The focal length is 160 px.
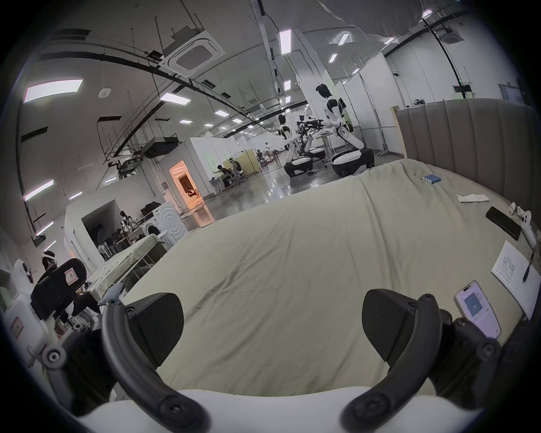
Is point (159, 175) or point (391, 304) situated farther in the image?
point (159, 175)

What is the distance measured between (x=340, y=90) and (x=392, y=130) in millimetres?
2097

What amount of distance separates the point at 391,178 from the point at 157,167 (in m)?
9.116

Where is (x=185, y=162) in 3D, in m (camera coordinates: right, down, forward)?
(-4.118, -2.596, 6.835)

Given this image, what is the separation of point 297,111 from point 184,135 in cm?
621.6

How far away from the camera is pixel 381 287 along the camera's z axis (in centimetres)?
26.7

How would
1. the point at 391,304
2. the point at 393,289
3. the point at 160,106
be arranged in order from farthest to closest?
the point at 160,106 → the point at 393,289 → the point at 391,304

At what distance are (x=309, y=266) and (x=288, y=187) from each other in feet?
9.733

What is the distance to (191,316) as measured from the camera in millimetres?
393

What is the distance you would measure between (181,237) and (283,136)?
3226 mm

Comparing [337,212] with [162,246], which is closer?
[337,212]

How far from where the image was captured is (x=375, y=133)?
9.016 ft

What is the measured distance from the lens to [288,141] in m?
3.611

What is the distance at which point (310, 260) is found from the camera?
1.473ft

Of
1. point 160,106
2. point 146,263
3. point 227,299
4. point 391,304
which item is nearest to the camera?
point 391,304

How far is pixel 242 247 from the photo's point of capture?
68.8 centimetres

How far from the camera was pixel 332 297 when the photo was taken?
30.9 centimetres

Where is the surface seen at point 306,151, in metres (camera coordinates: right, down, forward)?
(1.171, -2.077, 4.832)

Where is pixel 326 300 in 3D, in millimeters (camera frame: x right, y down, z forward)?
(122, 183, 309)

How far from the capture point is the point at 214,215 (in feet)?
12.796

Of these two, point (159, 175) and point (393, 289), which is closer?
point (393, 289)

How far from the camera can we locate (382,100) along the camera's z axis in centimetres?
188.3

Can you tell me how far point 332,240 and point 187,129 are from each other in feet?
31.929
